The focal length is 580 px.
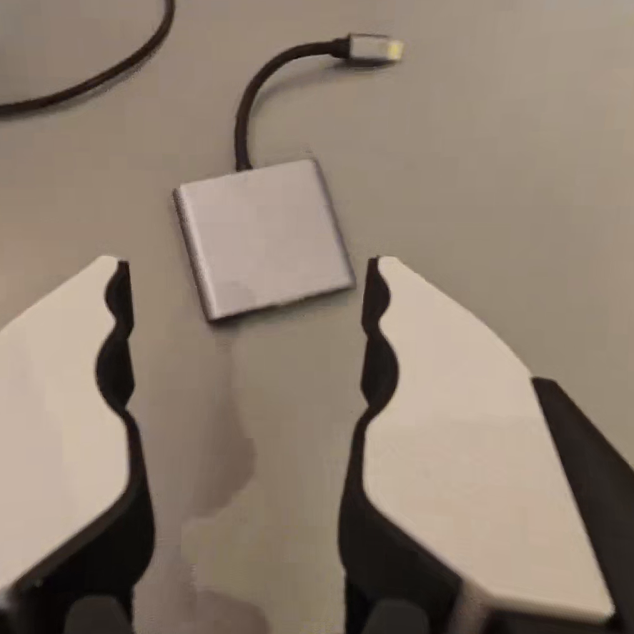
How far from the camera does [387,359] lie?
0.099 metres

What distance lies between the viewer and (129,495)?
0.070m

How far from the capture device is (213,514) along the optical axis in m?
0.197

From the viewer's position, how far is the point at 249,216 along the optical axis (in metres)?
0.211

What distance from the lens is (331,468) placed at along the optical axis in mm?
210

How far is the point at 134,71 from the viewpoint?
0.224m

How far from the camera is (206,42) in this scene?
233 mm

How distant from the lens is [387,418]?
0.085m

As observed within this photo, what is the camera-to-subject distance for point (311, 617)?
198mm
